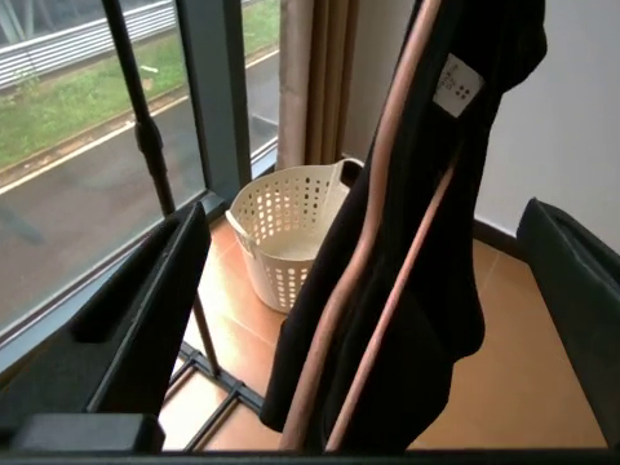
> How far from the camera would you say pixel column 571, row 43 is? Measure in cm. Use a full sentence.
The distance between the lens and pixel column 571, row 43 is 108 cm.
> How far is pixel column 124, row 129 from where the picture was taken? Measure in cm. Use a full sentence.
The z-distance from the camera to pixel column 124, row 129 is 124 cm.
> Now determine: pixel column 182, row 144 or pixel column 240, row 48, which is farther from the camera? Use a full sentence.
Comparing how far pixel column 182, row 144 and pixel column 240, row 48 are from the camera, the farther is pixel column 182, row 144.
